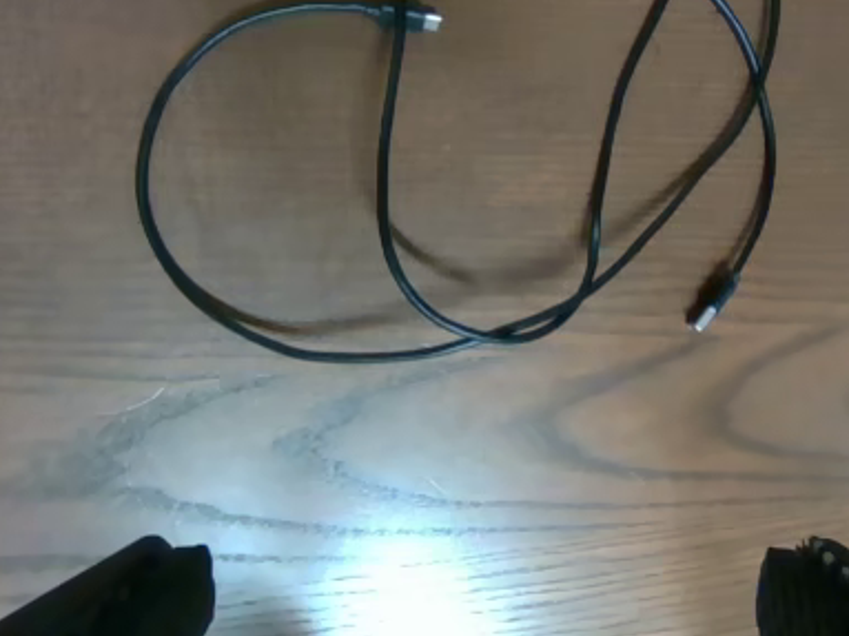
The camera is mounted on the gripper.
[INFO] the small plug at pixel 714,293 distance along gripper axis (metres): 0.27
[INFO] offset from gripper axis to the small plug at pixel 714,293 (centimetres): right by 12, then down by 8
